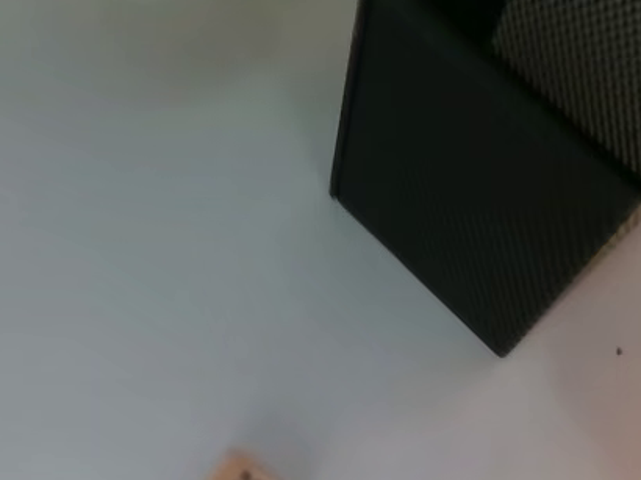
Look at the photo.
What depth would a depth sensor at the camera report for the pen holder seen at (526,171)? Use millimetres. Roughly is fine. 191 mm
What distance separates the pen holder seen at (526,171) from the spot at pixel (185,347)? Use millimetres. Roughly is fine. 117 mm
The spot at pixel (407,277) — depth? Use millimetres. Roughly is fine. 277 mm
